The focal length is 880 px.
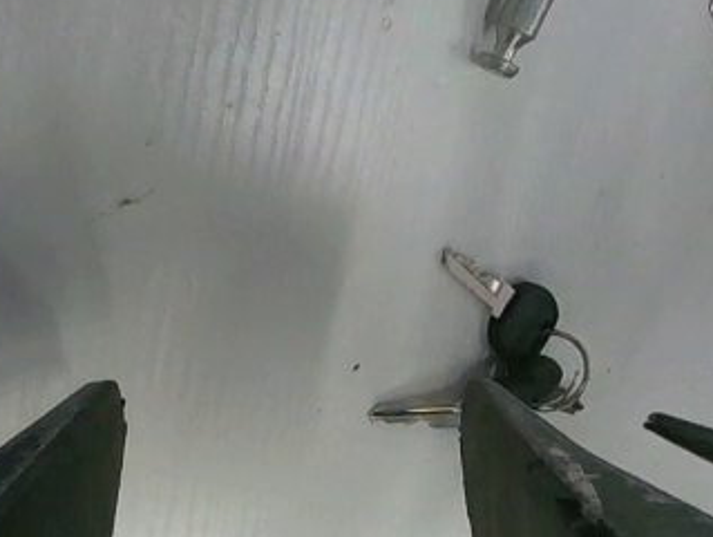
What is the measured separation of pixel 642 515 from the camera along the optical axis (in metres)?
0.090

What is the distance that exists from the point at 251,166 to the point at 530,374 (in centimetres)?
11.3

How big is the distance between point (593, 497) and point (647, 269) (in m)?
0.204

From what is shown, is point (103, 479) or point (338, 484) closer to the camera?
point (103, 479)

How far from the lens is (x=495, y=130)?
211 mm

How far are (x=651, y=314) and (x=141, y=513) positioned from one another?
7.51 inches

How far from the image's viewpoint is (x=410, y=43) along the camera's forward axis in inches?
7.22

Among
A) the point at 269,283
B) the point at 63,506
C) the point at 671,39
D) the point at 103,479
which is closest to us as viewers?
the point at 63,506

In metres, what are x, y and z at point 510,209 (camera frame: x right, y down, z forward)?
(0.039, -0.015, 0.226)

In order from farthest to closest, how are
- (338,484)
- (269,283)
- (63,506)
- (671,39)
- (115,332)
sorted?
1. (671,39)
2. (338,484)
3. (269,283)
4. (115,332)
5. (63,506)

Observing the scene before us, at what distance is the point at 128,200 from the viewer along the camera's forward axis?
0.151 meters

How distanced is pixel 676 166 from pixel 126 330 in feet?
0.612

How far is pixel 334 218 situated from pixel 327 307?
0.021m

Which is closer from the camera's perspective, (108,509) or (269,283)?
(108,509)

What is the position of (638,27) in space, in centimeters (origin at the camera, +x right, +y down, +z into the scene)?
(7.4, -6.4, 23.7)

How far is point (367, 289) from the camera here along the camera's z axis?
0.655ft

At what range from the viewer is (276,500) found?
20.3 centimetres

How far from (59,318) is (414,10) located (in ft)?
0.310

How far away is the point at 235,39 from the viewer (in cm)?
15.5

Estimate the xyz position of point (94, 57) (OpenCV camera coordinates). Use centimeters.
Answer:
(-4.2, -3.4, 13.9)

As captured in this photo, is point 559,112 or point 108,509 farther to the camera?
point 559,112

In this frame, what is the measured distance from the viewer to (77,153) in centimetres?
14.2

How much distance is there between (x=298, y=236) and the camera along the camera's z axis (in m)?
0.180
